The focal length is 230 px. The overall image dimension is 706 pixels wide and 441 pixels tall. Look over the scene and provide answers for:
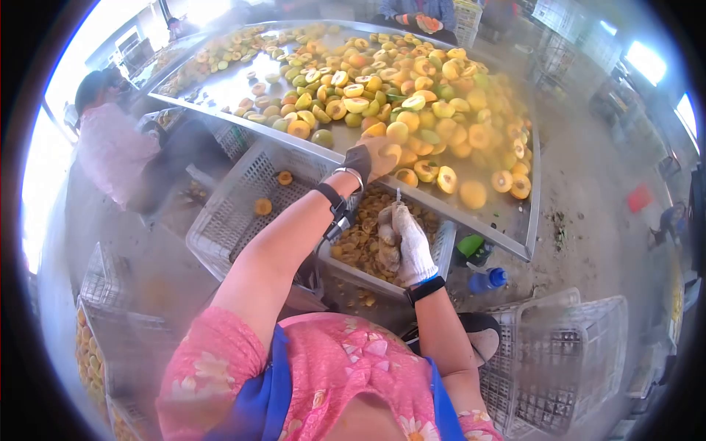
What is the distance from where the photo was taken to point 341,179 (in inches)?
15.50

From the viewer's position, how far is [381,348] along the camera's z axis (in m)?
0.282

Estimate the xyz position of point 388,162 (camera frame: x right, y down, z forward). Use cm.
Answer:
(5.2, -11.9, 45.8)

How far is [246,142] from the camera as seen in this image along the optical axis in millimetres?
976

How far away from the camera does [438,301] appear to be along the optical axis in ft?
1.149

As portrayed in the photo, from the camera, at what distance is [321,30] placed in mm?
958

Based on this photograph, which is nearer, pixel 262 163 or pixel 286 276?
pixel 286 276

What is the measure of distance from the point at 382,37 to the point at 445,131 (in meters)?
0.809

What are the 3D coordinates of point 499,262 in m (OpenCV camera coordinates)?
(0.597, 0.189, 0.852)

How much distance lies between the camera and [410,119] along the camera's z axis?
20.57 inches

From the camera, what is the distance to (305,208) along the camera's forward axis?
13.70 inches

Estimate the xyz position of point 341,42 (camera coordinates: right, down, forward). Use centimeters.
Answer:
(-11.2, -88.3, 86.5)

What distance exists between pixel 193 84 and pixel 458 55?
1.306 meters

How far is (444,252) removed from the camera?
0.613 m

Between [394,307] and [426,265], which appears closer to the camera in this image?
[426,265]

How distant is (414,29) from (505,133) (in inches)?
34.42

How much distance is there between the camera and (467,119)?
536mm

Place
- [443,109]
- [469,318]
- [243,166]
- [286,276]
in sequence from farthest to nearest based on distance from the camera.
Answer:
[243,166] → [443,109] → [469,318] → [286,276]

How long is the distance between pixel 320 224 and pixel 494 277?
603mm

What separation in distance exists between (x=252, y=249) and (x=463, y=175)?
0.540 meters

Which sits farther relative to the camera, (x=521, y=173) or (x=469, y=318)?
(x=521, y=173)

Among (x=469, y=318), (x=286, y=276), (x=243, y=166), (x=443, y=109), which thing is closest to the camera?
(x=286, y=276)

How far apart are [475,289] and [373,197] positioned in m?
0.551
